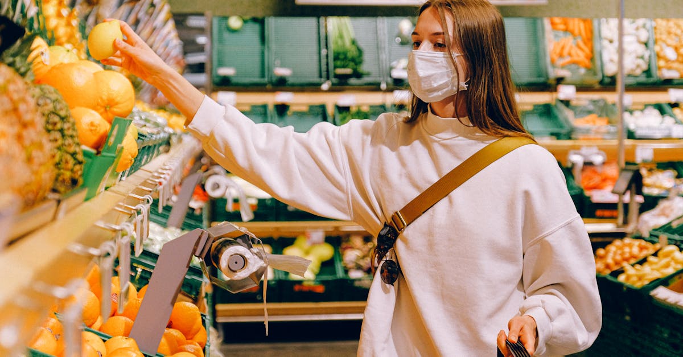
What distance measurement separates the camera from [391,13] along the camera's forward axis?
5.35 m

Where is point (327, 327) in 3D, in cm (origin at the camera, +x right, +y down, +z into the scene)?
(-10, 111, 440)

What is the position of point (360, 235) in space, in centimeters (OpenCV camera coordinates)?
(15, 45, 471)

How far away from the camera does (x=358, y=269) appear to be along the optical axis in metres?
4.46

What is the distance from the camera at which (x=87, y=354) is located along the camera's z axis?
101 cm

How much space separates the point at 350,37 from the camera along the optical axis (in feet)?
15.2

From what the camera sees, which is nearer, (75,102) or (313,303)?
(75,102)

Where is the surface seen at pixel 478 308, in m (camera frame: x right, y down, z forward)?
(0.34, 0.32, 1.47)

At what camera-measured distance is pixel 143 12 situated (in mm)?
3186

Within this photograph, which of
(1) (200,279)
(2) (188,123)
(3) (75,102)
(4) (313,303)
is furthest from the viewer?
(4) (313,303)

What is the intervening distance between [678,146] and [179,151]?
12.8 ft

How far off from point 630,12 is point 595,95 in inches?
56.7

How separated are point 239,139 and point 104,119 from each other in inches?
19.2

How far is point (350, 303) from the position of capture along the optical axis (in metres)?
4.34

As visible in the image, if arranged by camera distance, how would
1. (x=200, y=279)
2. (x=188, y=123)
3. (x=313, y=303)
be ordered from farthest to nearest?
1. (x=313, y=303)
2. (x=200, y=279)
3. (x=188, y=123)

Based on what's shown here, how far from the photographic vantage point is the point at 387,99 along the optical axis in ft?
15.6

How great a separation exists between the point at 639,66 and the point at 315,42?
2.64 meters

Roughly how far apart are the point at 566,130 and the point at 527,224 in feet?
10.9

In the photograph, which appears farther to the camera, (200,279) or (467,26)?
(200,279)

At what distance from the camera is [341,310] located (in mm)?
4332

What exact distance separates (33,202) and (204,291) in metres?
1.62

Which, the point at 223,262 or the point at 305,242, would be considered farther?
the point at 305,242

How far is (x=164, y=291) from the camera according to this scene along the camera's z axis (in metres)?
1.21
